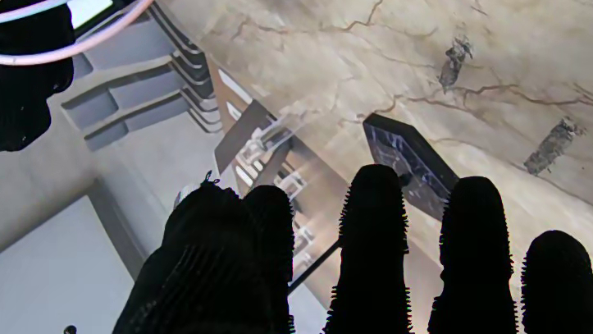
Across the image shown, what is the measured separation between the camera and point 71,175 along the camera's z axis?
0.838 metres

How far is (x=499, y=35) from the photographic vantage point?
151 millimetres

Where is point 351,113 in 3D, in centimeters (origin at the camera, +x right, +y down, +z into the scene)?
(4.6, -4.3, 36.3)

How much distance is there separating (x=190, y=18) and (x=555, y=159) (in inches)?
24.01

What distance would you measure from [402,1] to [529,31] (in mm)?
66

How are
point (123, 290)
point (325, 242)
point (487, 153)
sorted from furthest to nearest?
point (123, 290), point (325, 242), point (487, 153)

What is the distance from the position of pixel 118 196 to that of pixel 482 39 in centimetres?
71.0

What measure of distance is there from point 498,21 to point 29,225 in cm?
83.2

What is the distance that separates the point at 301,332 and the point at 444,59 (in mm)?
455

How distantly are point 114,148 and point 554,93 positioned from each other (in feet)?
2.658

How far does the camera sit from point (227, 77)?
0.877 meters

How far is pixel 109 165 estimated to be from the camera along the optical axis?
0.823 metres

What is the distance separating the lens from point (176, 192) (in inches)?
28.82

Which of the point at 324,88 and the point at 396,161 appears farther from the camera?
the point at 324,88

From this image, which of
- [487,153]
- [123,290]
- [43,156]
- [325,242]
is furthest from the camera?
[43,156]

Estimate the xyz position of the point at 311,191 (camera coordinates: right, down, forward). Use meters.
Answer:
(0.024, 0.036, 0.649)

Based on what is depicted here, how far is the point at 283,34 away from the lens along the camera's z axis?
36.3cm

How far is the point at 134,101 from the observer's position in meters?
0.914

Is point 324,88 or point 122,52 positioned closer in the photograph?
point 324,88

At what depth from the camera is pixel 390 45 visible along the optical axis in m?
0.226

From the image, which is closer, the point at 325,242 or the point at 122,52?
the point at 325,242

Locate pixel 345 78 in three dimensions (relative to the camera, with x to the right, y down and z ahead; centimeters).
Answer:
(3.6, -6.2, 31.5)

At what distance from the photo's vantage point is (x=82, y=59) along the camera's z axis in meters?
0.926
